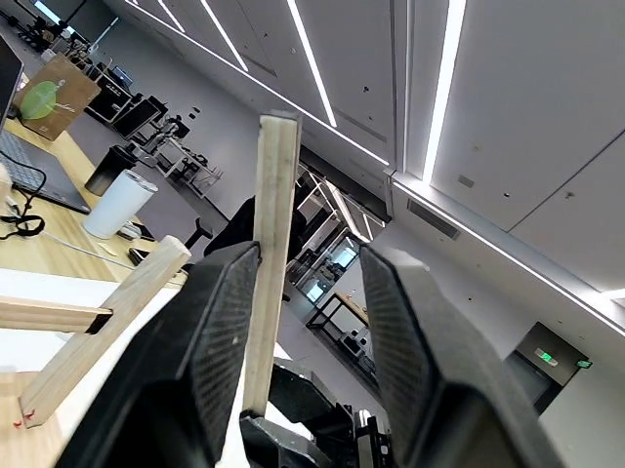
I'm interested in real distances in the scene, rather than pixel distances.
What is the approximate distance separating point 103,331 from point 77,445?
321 millimetres

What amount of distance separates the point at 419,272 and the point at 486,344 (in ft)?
0.07

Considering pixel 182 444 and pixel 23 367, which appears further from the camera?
pixel 23 367

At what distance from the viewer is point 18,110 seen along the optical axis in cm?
98.9

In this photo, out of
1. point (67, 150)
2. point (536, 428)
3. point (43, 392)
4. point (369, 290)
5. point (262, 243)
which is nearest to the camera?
point (536, 428)

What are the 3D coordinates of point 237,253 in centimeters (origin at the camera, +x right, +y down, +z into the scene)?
(-2.1, 0.3, 8.5)

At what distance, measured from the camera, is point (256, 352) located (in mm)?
138

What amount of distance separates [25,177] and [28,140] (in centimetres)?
35.5

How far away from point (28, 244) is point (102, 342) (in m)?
0.39

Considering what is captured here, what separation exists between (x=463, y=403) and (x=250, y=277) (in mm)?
61

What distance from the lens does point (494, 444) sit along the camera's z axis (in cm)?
4.9

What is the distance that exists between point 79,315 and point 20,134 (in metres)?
1.00

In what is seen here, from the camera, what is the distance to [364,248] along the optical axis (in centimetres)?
9.5

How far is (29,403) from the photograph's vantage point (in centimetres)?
27.9

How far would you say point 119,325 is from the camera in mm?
306

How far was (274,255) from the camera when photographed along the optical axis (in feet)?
0.38

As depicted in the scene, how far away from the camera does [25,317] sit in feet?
0.80

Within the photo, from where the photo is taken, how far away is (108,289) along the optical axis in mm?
580

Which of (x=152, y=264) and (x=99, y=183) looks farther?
(x=99, y=183)

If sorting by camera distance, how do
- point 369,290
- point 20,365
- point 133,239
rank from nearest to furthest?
point 369,290 < point 20,365 < point 133,239

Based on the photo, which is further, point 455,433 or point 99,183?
point 99,183

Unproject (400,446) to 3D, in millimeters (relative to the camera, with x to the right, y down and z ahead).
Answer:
(20, 46, 66)

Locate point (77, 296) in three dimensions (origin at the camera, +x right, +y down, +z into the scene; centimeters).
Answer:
(-39.2, 9.4, 49.9)
